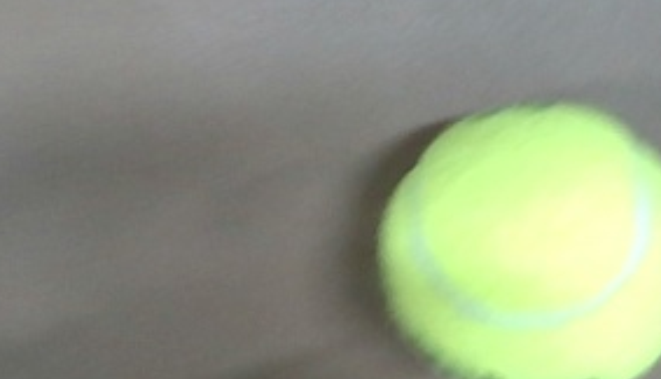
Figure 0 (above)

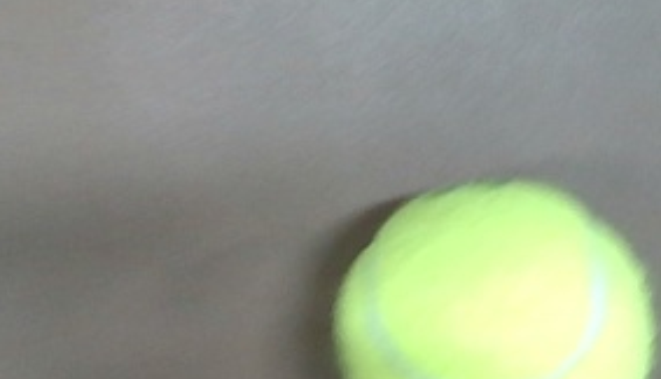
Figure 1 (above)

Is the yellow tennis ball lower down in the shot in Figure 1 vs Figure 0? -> yes
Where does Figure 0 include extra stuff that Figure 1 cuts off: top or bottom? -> bottom
